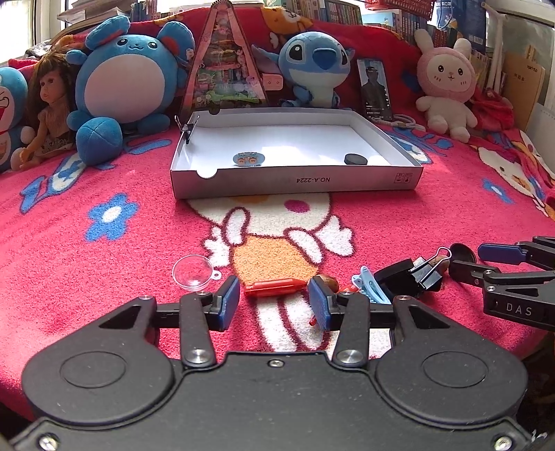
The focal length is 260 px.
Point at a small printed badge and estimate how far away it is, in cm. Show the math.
Position in the image: (248, 159)
Edges: (232, 159), (264, 159)
Size in the image = 264 - 232 = 32 px
Real size ≈ 4.0 cm
Distance from the camera = focal length · real size / size in the image = 260 · 4.0 / 32 = 32.5 cm
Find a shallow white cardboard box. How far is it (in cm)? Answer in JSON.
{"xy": [294, 182], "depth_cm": 27.1}
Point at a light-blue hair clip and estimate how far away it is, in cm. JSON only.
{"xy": [369, 288], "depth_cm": 17.7}
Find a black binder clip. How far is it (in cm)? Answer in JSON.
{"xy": [425, 272], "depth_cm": 18.3}
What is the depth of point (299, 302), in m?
0.18
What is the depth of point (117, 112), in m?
0.36
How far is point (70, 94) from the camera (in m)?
0.33
